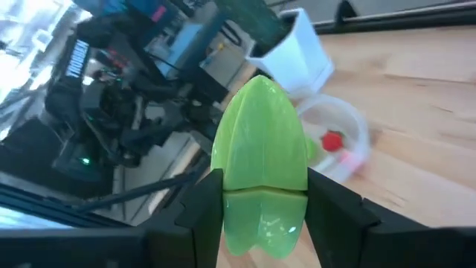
The camera sees the light green toy vegetable at column 261, row 156 at a depth of 92 mm.
Along its longest axis, the light green toy vegetable at column 261, row 156 measures 69 mm.
A gripper closing on the light green toy vegetable at column 261, row 156 needs an opening of about 43 mm.
